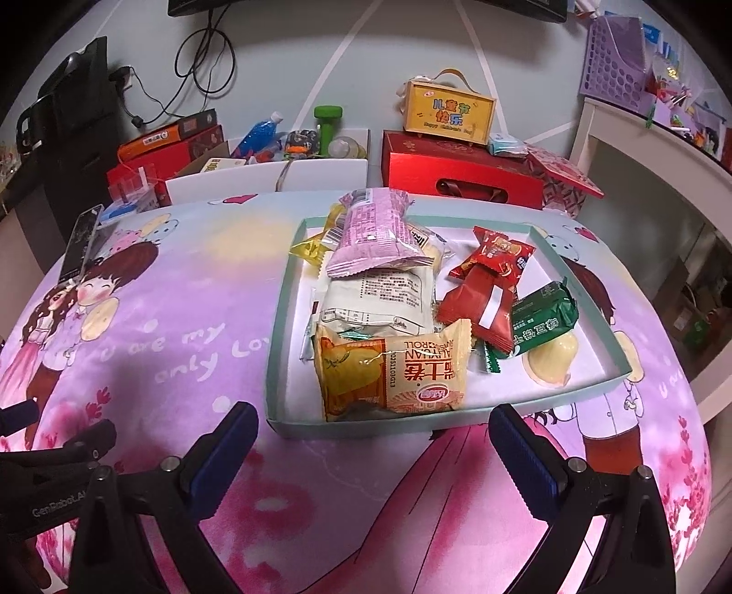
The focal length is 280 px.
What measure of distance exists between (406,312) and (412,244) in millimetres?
44

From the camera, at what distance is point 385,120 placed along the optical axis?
1.945 feet

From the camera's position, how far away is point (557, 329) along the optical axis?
17.0 centimetres

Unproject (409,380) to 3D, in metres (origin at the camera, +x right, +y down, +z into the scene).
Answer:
(0.022, 0.033, 0.158)

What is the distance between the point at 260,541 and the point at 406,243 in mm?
204

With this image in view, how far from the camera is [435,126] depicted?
52.0 centimetres

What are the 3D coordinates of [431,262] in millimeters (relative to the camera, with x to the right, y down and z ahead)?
(38, -38, 170)

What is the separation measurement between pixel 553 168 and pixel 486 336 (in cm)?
53.9

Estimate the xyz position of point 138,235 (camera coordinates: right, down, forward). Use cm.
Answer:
(-37.8, -14.3, 32.7)

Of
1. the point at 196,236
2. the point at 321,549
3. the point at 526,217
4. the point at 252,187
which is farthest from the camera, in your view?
the point at 252,187

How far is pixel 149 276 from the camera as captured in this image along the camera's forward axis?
263 millimetres

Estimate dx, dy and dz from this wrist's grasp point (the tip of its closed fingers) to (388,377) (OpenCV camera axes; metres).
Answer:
(0.009, -0.006, 0.028)

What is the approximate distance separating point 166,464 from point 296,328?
170 mm

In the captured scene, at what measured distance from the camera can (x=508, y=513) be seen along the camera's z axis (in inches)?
5.16

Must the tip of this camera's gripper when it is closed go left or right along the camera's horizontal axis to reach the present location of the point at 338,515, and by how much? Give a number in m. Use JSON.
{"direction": "left", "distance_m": 0.020}

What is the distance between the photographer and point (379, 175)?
2.031 feet

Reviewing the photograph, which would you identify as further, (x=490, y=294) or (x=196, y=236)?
(x=196, y=236)

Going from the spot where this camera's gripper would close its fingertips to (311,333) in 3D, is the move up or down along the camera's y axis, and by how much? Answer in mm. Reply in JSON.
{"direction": "up", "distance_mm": 29}

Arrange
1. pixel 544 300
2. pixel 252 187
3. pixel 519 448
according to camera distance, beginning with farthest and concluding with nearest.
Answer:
1. pixel 252 187
2. pixel 544 300
3. pixel 519 448

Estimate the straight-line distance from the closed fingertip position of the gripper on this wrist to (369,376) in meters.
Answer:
0.026

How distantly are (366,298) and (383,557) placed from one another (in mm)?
162

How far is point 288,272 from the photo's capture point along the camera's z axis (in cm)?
23.9

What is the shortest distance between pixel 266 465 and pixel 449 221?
1.001ft

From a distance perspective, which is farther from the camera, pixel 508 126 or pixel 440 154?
pixel 508 126

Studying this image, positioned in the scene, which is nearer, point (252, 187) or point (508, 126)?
point (252, 187)

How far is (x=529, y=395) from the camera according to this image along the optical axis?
18.6cm

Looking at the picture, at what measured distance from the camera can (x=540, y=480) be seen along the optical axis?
63 mm
